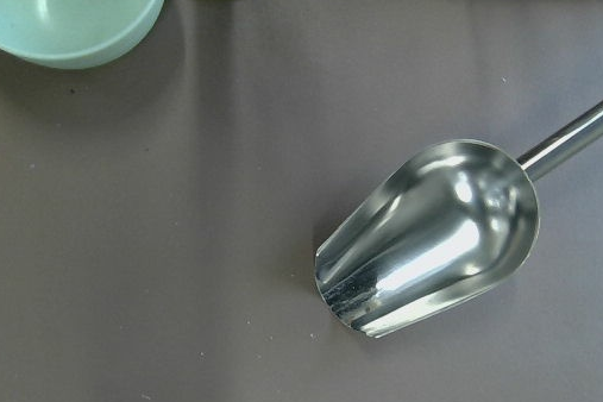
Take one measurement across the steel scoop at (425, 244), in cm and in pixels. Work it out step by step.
Actual size ~ 20.5 cm
Endpoints: (337, 318), (585, 112)
Size in pixels = sqrt((585 - 337)**2 + (318 - 112)**2) = 322 px
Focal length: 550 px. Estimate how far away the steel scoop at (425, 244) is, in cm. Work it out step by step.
Distance from the camera = focal length * actual size / size in pixels = 550 * 20.5 / 322 = 35.0 cm
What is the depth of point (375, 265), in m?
0.36
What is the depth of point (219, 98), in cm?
38.0
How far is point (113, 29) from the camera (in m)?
0.38
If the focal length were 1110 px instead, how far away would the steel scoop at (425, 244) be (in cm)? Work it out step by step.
Distance from the camera = focal length * actual size / size in pixels = 1110 * 20.5 / 322 = 70.7 cm
